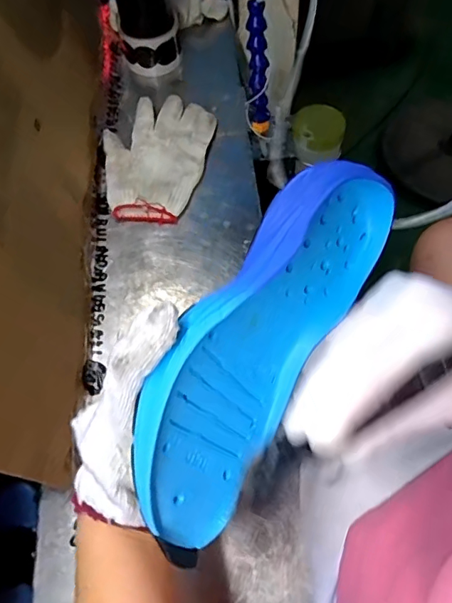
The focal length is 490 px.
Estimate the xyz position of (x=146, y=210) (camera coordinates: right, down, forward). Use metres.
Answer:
(-0.094, -0.108, 0.576)

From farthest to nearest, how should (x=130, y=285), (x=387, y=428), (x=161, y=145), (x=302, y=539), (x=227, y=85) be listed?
(x=227, y=85), (x=161, y=145), (x=130, y=285), (x=302, y=539), (x=387, y=428)

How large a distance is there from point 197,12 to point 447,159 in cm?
117.0

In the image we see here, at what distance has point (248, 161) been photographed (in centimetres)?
62.3

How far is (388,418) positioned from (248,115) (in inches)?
20.01

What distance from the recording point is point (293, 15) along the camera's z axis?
79.8 centimetres

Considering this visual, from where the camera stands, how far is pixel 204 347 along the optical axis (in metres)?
0.275

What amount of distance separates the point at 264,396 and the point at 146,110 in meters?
0.471

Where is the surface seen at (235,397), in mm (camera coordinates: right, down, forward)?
(6, 57, 297)

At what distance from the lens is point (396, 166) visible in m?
1.646

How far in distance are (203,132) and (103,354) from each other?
0.311m

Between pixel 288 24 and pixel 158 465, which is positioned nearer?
pixel 158 465

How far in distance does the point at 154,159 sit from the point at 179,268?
0.152 meters

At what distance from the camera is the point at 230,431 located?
0.297m

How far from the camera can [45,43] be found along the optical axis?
50.1 centimetres

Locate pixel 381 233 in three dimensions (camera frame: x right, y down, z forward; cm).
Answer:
(10.2, -4.5, 31.8)

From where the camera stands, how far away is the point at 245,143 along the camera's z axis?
0.640 metres

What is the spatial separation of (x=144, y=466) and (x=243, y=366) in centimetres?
8.0

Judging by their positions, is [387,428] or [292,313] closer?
[387,428]

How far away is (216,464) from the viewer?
291 mm

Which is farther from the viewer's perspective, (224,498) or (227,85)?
(227,85)

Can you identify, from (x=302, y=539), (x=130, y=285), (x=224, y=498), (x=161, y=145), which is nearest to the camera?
(x=224, y=498)

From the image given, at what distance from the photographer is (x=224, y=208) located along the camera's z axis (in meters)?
0.582
